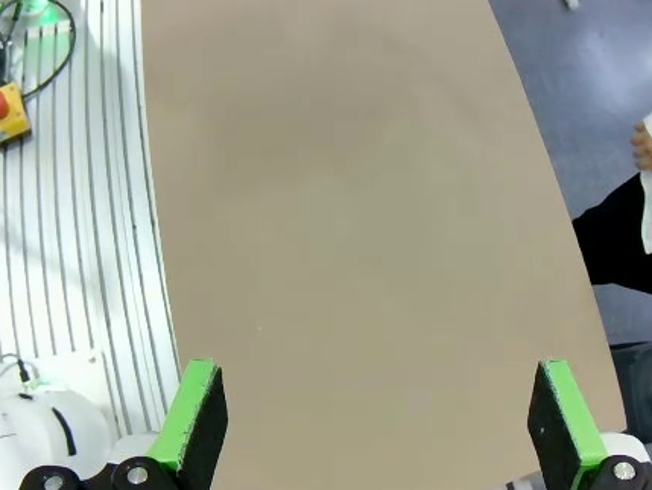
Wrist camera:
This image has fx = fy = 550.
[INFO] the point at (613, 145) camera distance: 2.019 metres
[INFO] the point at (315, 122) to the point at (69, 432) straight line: 0.516 metres
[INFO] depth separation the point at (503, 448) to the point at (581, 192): 1.239 metres
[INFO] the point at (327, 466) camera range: 0.626 metres
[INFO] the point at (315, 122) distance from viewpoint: 0.757 metres
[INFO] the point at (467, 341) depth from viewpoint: 0.707 metres
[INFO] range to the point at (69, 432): 0.554 metres
